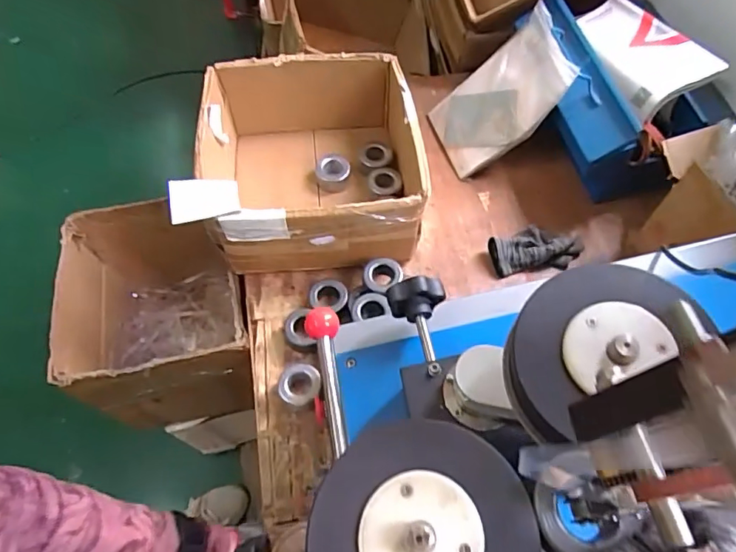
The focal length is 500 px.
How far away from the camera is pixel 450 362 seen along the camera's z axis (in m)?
0.487

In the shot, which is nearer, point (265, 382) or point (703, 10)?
point (265, 382)

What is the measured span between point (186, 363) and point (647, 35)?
0.929 m

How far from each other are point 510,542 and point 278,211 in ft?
1.711

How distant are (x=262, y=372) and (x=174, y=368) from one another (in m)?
0.140

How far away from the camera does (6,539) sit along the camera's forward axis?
0.362m

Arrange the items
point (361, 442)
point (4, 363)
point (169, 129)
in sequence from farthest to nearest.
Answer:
1. point (169, 129)
2. point (4, 363)
3. point (361, 442)

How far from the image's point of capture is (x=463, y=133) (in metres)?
0.955

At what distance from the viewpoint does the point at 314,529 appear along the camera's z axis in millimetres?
303

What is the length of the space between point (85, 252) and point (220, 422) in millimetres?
524

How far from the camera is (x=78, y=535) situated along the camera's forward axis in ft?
1.327

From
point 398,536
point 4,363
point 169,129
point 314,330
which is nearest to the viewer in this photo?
point 398,536

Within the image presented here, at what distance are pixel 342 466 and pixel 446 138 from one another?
798mm

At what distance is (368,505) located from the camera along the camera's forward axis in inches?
11.65

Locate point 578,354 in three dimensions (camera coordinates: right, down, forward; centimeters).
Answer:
(14.0, 5.2, 32.6)

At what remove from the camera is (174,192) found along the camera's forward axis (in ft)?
2.266

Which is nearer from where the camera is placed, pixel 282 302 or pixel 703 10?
pixel 282 302

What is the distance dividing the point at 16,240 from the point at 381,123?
1.529 meters

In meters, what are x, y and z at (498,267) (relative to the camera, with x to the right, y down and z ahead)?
(0.223, -0.014, 0.837)

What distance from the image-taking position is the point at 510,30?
0.941 meters

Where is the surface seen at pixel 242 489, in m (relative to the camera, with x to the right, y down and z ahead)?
(-0.306, 0.525, 1.245)

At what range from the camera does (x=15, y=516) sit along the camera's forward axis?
36.4 cm
